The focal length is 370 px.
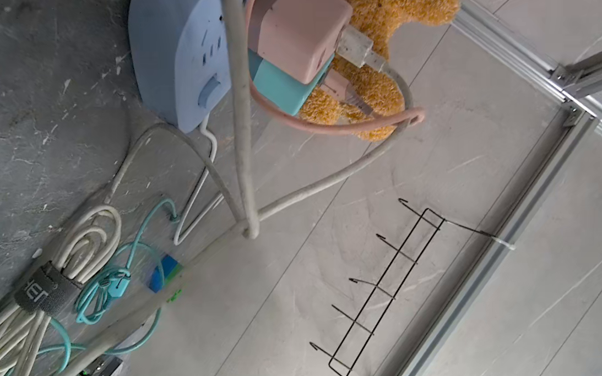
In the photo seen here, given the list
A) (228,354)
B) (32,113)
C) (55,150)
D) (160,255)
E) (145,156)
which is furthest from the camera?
(228,354)

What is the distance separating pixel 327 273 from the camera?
71.6cm

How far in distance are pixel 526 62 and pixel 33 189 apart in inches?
31.91

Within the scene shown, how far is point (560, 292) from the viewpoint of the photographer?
73.0 centimetres

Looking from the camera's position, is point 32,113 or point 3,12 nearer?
point 3,12

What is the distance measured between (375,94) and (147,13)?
353 mm

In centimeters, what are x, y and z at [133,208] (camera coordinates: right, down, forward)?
(-14.1, 1.6, 29.5)

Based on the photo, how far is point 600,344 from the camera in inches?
28.56

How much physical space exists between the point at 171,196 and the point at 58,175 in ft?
0.67

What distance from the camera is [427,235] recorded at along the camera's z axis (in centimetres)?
73.1

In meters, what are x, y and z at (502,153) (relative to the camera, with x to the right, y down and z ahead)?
(0.370, -0.056, 0.749)

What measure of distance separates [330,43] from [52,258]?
199 mm

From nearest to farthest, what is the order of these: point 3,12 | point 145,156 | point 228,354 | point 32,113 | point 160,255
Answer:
1. point 3,12
2. point 32,113
3. point 145,156
4. point 160,255
5. point 228,354

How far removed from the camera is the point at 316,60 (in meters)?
0.20

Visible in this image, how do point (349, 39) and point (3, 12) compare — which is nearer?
point (3, 12)

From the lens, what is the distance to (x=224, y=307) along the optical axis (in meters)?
0.70

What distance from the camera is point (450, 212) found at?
73.6cm

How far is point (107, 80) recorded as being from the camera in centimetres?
17.3

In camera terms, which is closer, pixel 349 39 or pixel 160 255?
pixel 349 39

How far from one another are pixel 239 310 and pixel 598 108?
2.411ft

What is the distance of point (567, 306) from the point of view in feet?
2.39

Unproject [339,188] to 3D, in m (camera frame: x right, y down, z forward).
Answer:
(0.069, 0.003, 0.729)

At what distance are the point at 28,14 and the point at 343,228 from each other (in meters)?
0.64
